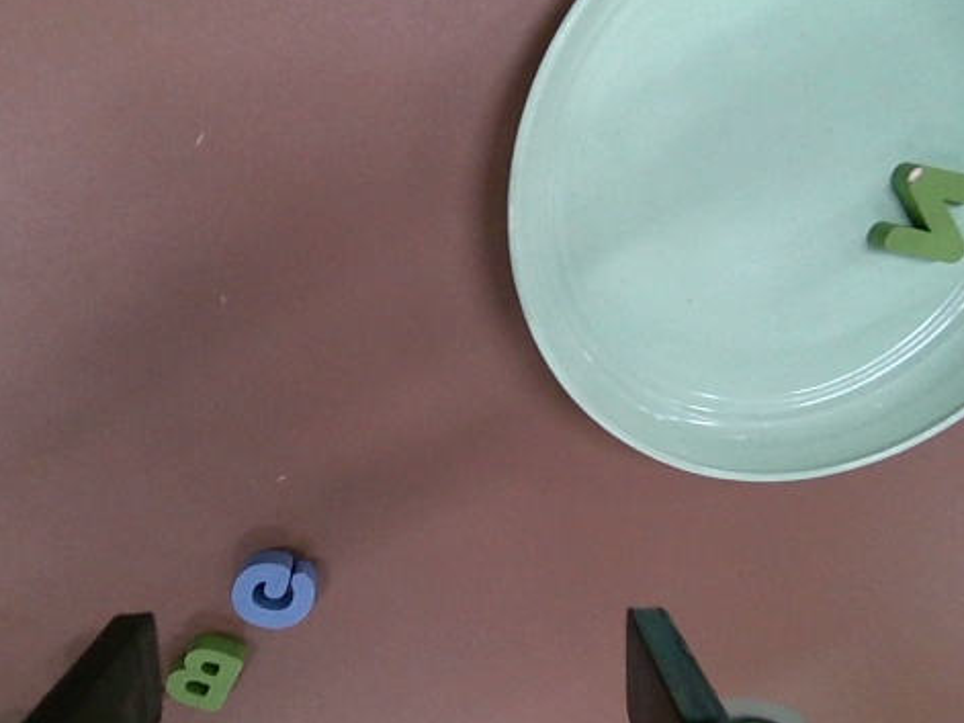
Q1. Seen from the wrist camera, if the arm fetches the green letter @ (928, 216) and brings it back to the gripper's starting point, is the trip back a move to the left?
A1. yes

Q2. Suppose a toy car drives from the mint green plate @ (750, 211) straight to the photo's left side. Does it have to cross the middle of the photo?
A2. yes

Q3. Which vertical line of a 3x3 composition grid lies closer to the green letter @ (928, 216): right or left?
A3. right

